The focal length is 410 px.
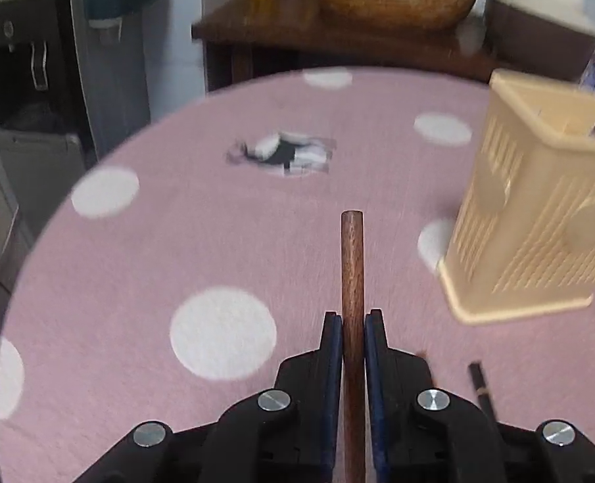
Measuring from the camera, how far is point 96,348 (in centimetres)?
24.4

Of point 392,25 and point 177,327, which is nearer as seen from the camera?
point 177,327

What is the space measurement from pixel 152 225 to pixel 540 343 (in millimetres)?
318

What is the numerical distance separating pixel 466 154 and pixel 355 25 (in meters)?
0.477

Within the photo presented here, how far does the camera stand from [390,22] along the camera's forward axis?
0.691 metres

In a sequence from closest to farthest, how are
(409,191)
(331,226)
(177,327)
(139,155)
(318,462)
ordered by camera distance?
(318,462) < (177,327) < (331,226) < (409,191) < (139,155)

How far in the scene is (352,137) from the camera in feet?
1.386

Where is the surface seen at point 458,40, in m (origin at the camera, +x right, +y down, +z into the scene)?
(0.325, -0.420, 0.716)

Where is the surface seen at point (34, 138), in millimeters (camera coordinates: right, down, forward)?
(-590, -213, 732)

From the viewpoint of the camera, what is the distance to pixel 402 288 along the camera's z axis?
0.285 metres

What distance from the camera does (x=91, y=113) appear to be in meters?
0.734

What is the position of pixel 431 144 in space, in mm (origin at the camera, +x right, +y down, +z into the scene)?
(148, -108, 422)

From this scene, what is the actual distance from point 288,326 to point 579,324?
0.225m

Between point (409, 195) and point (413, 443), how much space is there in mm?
314

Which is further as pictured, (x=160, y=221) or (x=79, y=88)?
(x=79, y=88)

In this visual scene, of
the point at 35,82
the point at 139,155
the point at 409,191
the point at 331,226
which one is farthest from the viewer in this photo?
the point at 35,82

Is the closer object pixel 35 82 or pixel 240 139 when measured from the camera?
pixel 240 139

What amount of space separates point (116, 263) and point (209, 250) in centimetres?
7.7

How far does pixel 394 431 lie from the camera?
0.068 m

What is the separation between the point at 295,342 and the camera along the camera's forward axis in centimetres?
25.4

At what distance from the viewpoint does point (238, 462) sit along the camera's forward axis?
5.9 cm

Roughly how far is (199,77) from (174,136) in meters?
0.548

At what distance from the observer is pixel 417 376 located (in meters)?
0.083
